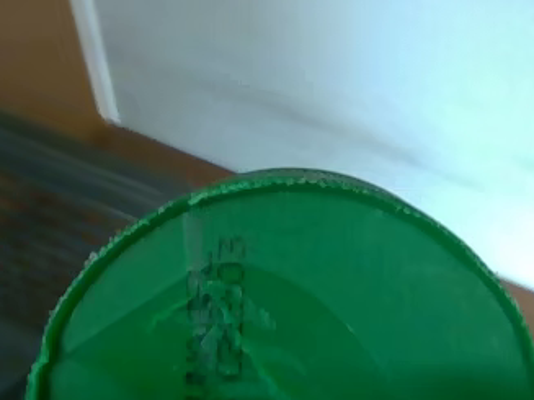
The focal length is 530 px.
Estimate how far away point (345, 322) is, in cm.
6.5
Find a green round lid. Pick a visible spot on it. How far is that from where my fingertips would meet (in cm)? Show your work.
Where the fingertips would meet: at (287, 361), depth ≈ 9.5 cm
Green round lid: at (284, 330), depth ≈ 6.5 cm
Ahead = object depth − fingertip depth = 6.5 − 9.5 = -3.0 cm
Right of the fingertips ≈ 0.0 cm
Down from the fingertips ≈ -1.4 cm
Distance = √(ahead² + right² + down²) = √((-3.0)² + 0.0² + (-1.4)²) = 3.3 cm
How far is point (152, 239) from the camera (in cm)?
6.6
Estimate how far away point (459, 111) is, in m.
0.529
